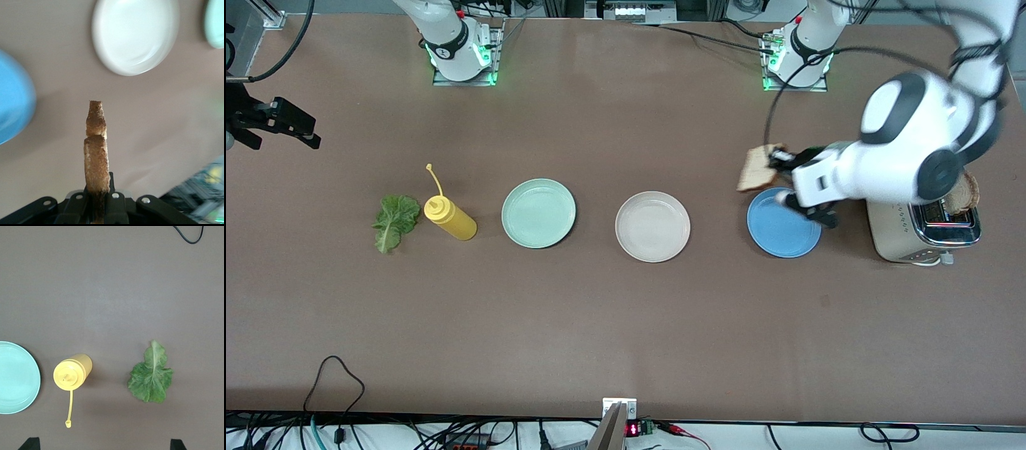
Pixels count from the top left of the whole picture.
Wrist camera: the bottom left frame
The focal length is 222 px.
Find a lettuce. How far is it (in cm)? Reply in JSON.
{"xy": [150, 377], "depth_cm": 59.2}
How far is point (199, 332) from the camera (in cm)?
59.5
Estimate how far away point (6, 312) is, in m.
0.589
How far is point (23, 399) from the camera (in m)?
0.607
